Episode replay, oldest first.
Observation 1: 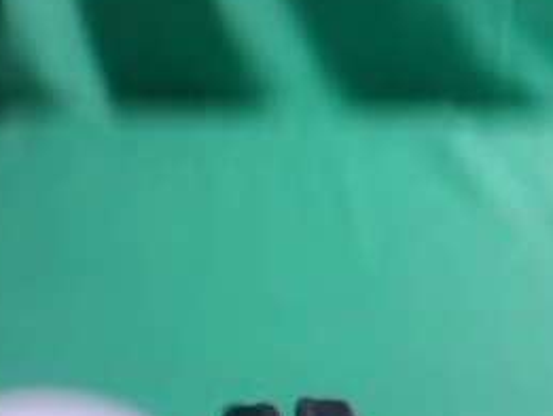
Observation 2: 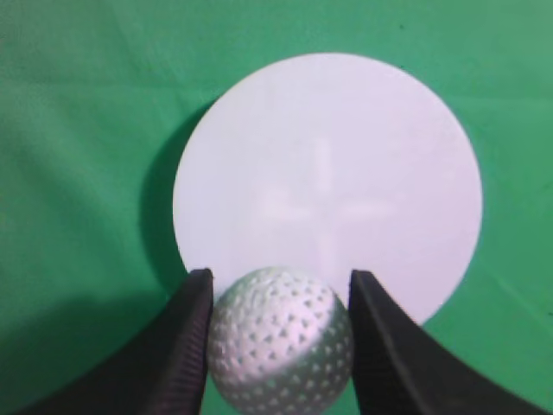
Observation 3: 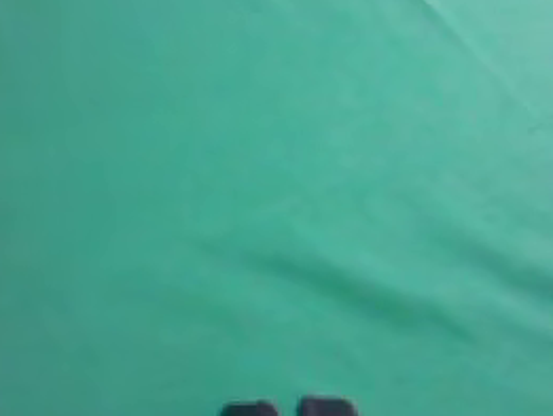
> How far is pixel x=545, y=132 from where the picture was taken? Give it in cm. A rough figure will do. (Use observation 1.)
57 centimetres
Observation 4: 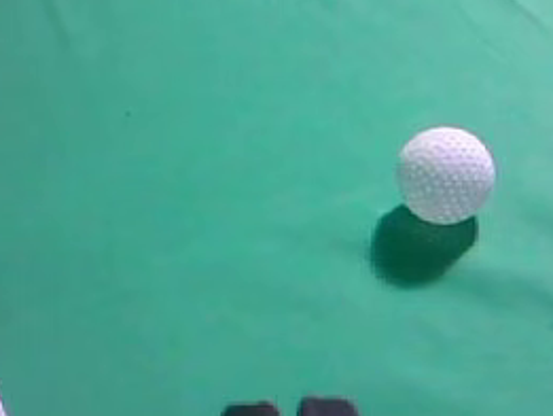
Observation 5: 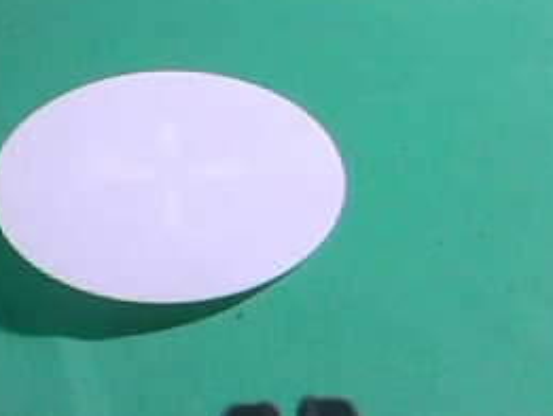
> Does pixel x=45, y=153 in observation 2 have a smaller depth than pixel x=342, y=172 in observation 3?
yes
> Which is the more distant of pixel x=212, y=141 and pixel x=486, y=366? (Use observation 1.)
pixel x=212, y=141
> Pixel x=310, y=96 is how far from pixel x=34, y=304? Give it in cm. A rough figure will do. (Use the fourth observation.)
14 centimetres
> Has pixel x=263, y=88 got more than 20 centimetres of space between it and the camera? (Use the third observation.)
yes
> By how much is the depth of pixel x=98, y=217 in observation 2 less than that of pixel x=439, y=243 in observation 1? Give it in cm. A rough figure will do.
28 centimetres
